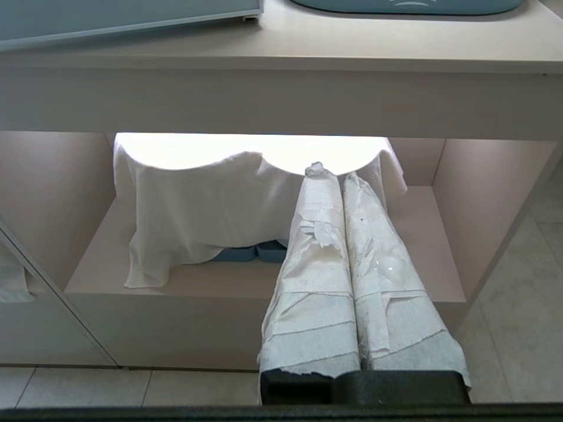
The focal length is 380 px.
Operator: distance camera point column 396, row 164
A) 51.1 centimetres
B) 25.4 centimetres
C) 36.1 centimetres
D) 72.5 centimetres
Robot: D) 72.5 centimetres
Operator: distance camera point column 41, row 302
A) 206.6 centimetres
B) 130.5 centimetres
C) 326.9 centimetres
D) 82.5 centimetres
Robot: D) 82.5 centimetres
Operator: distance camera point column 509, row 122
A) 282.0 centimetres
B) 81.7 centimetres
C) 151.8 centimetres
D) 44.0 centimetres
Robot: D) 44.0 centimetres
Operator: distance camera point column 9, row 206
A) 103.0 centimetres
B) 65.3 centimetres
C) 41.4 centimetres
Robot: B) 65.3 centimetres
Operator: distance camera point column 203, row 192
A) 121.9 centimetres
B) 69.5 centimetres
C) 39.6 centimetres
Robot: B) 69.5 centimetres
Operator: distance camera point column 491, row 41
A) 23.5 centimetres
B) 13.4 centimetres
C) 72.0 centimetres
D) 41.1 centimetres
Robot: D) 41.1 centimetres
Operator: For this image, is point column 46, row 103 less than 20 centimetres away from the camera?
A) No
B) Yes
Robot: A) No
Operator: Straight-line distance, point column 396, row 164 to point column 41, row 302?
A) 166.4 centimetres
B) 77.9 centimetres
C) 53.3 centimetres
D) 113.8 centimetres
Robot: B) 77.9 centimetres
